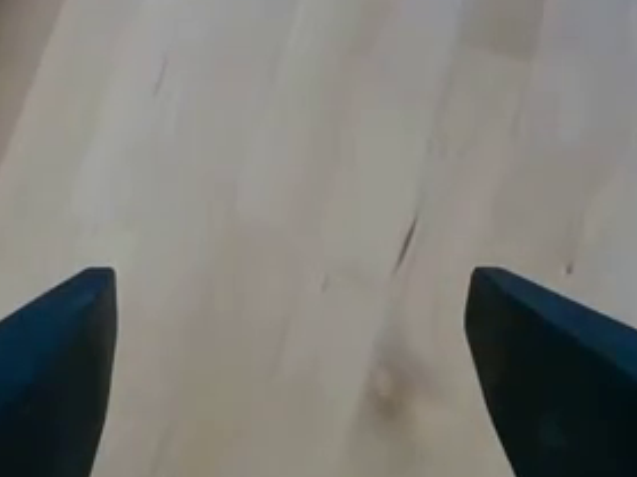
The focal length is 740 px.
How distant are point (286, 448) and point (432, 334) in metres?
0.100

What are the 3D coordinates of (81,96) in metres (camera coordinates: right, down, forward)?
(-0.143, -0.085, 0.425)

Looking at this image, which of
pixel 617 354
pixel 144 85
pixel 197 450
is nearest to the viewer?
pixel 617 354

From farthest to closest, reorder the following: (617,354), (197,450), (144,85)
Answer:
(144,85), (197,450), (617,354)

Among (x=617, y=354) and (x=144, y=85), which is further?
(x=144, y=85)

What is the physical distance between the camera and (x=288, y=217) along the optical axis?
422 millimetres

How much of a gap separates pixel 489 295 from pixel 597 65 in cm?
38.8

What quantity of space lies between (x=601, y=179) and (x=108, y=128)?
284 millimetres

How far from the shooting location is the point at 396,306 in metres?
0.419

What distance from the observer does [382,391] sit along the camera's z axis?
0.412 m

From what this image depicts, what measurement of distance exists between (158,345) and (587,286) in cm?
23.7

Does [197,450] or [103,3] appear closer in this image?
[197,450]

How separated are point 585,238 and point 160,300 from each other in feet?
0.781

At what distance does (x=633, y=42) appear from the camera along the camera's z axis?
1.481 feet

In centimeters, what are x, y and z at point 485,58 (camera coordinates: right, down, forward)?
(9.7, -10.7, 44.4)

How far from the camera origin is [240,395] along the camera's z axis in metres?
0.406

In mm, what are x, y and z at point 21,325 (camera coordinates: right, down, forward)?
(-34, 10, 81)

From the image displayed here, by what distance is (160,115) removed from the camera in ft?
1.399

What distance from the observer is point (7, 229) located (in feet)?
1.348

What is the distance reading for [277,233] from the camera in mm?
420

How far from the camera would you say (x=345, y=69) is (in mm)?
438

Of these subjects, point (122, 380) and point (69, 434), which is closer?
point (69, 434)
